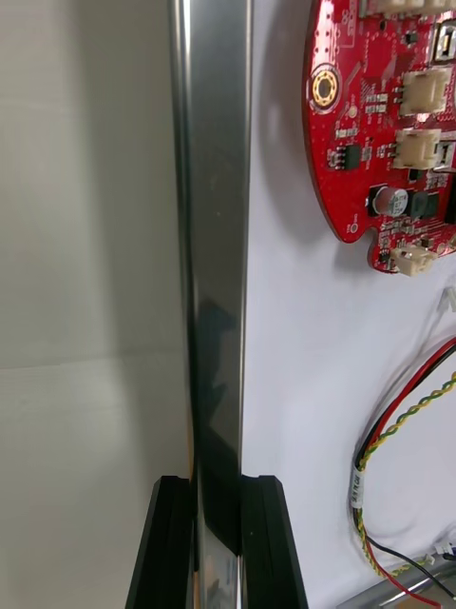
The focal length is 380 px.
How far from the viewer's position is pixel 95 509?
0.13 m

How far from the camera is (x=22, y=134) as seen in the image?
0.264 feet

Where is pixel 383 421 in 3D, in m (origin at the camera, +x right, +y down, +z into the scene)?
(0.073, 0.052, 0.167)

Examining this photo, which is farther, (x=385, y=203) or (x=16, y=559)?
(x=16, y=559)

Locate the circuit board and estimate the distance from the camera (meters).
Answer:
[381,123], 0.102 meters

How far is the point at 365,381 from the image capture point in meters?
0.15

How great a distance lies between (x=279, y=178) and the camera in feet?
0.35

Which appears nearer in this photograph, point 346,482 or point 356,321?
point 356,321

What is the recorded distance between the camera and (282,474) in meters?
0.16

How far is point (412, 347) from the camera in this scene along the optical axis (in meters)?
0.15

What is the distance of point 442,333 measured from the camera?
15.7 centimetres

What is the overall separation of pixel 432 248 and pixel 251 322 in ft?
0.22

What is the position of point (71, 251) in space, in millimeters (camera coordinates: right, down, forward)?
(-37, -13, 94)

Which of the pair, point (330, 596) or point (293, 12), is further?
point (330, 596)

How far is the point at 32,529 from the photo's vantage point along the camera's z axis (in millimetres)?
128

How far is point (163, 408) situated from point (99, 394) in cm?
2.2

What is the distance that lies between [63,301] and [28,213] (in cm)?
2.3

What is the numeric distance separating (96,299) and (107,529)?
0.09 m
